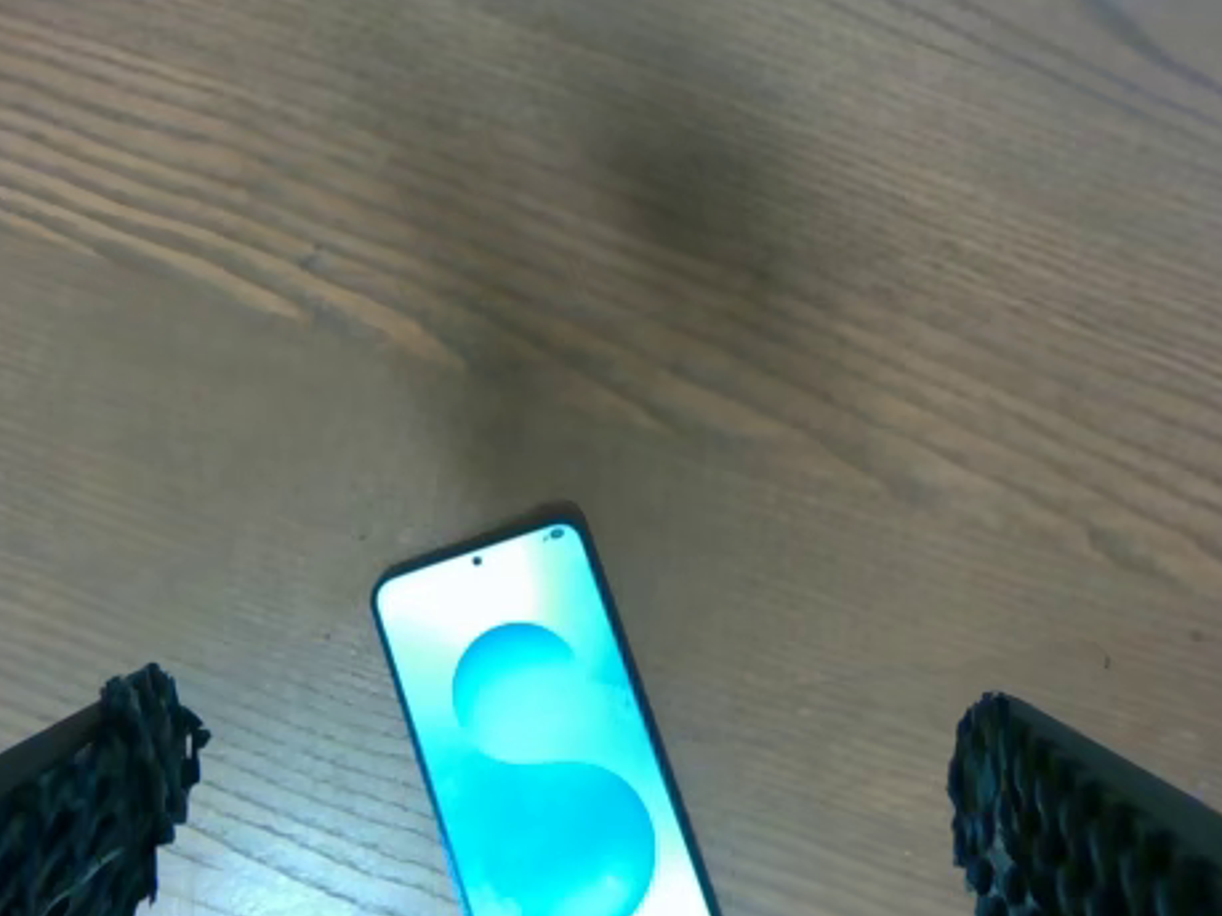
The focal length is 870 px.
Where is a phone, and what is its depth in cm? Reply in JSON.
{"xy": [560, 816], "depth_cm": 27.8}
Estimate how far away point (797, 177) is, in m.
0.342
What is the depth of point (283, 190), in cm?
32.0
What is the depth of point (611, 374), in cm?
31.8
